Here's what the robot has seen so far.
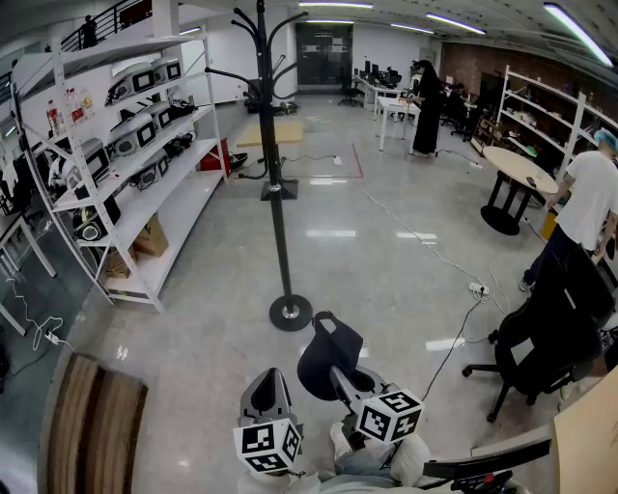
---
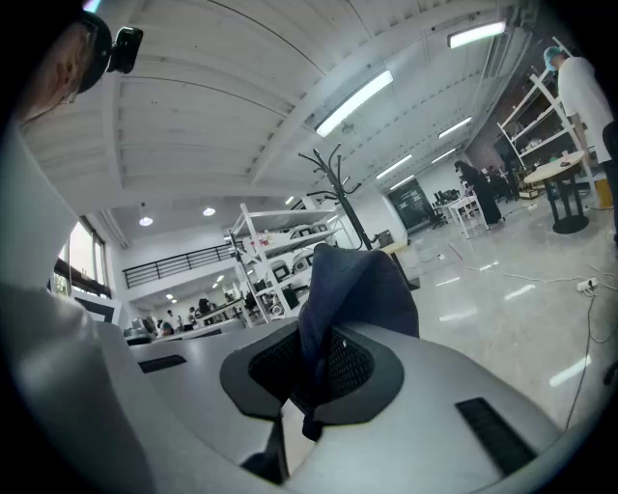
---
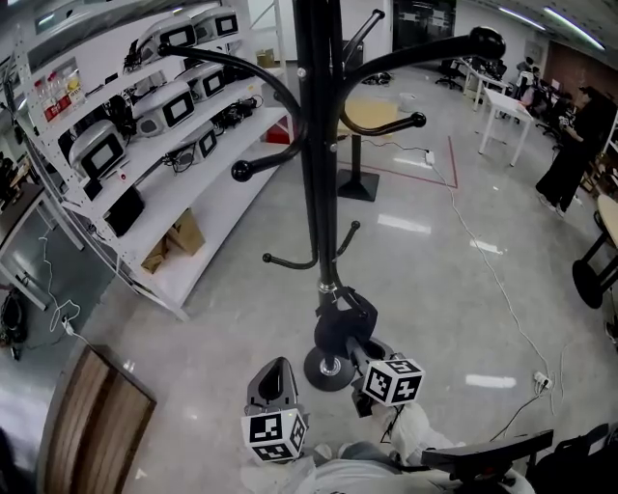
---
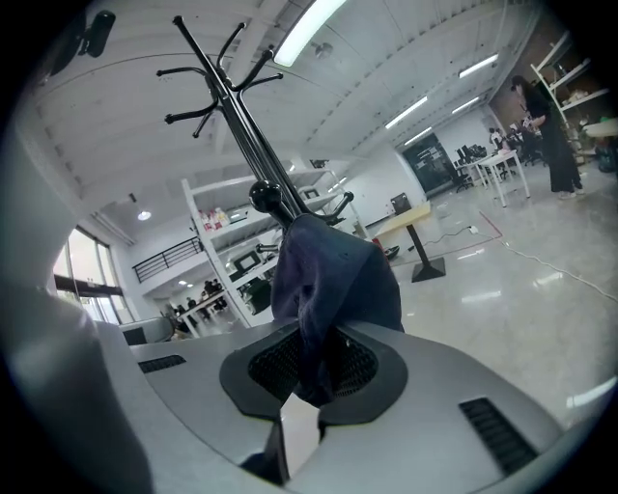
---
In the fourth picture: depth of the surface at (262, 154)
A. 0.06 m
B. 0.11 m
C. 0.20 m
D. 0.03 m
C.
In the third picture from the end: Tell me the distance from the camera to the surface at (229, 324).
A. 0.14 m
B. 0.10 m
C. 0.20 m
A.
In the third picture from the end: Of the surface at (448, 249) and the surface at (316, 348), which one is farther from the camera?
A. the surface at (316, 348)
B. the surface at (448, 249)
B.
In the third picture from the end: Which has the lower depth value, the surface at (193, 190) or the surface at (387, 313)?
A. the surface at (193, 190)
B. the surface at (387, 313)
B.
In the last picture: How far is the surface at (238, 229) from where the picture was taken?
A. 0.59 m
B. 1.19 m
B.
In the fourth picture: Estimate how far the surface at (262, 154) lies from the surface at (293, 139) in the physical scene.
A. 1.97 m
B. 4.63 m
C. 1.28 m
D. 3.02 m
D.
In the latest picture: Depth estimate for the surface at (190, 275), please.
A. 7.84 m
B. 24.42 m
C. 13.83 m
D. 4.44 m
D.
